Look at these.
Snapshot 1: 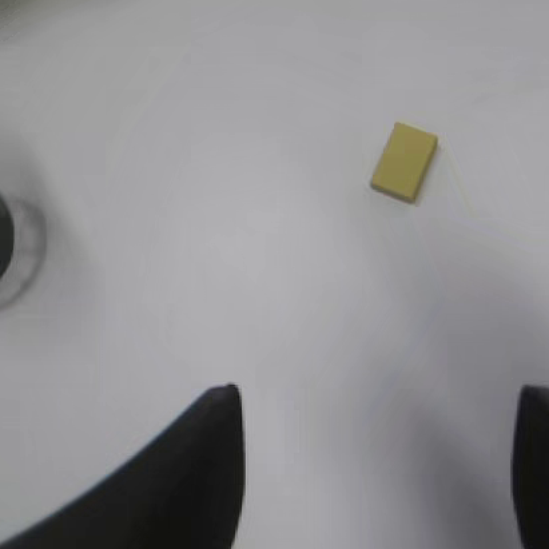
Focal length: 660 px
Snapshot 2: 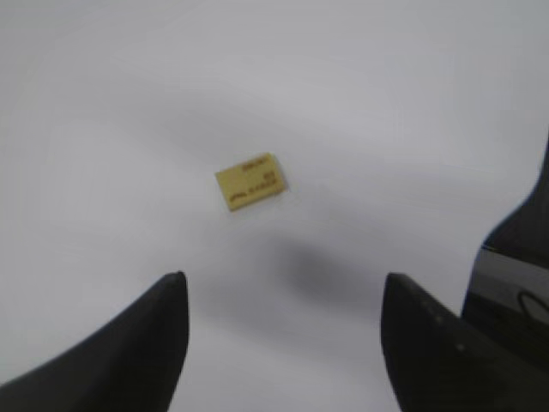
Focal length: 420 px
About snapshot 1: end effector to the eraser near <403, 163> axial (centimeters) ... 18.9
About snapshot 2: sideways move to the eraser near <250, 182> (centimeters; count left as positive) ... 1.6
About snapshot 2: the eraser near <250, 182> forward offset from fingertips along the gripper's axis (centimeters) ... 11.0
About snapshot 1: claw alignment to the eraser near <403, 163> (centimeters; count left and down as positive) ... -1.5, -1.1
